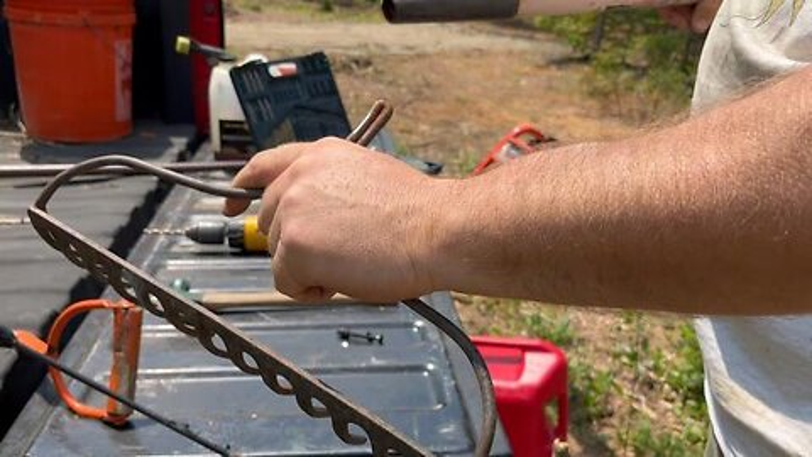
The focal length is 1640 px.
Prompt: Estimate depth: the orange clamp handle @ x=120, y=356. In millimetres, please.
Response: 1533 mm

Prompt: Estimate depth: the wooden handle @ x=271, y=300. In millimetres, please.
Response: 1758 mm

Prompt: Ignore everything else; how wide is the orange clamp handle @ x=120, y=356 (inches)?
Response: 3.5 in

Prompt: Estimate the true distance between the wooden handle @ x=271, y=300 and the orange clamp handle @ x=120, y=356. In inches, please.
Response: 10.2 in

